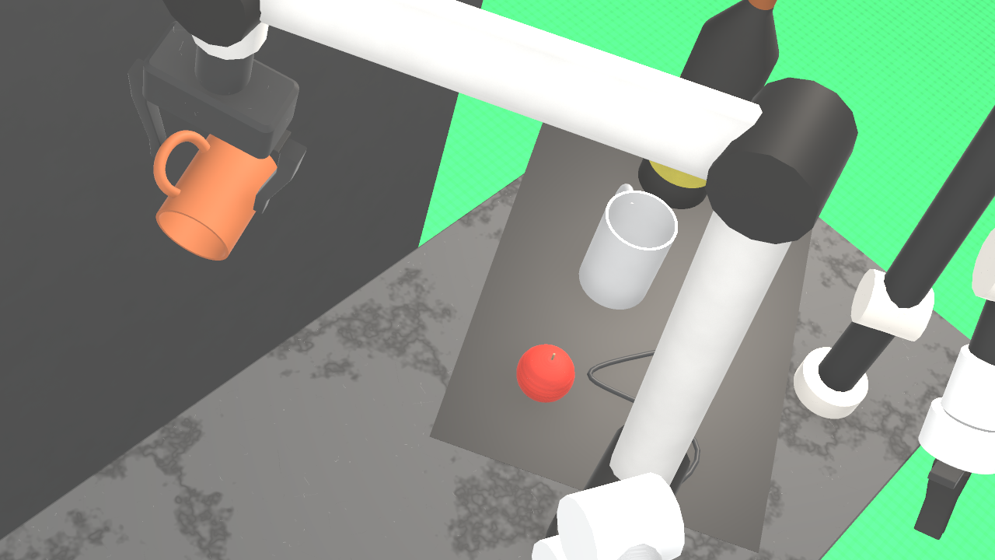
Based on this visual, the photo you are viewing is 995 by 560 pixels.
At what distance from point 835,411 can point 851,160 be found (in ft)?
5.665

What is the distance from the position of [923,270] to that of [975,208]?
8.6 cm

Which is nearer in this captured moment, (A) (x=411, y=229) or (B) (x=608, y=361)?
(B) (x=608, y=361)

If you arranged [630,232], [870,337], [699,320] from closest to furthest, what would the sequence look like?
[699,320] < [870,337] < [630,232]

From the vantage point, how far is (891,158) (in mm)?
3072

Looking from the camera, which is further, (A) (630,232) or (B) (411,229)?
(B) (411,229)

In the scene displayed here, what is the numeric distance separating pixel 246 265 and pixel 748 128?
3.826 ft

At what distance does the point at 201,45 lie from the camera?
944mm

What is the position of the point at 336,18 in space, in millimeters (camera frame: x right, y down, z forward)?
(-104, -170, 861)

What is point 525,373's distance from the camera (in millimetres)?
1347

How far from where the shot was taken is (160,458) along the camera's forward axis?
1.256 meters

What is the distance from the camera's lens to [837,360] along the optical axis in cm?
139.4

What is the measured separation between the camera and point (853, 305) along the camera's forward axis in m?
1.348

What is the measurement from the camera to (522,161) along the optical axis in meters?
2.831

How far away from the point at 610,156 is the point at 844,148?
2.546ft

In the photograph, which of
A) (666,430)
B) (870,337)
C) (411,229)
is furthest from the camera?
(411,229)

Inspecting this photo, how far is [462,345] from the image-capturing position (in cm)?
140.0

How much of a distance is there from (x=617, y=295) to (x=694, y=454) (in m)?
0.194

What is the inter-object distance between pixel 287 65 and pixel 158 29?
0.252m

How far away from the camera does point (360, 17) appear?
857 mm

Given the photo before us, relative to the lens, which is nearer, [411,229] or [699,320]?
[699,320]

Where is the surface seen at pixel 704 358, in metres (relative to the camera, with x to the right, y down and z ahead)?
(0.152, 0.057, 0.971)

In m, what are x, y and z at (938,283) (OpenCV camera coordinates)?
(0.959, 0.008, 2.874)
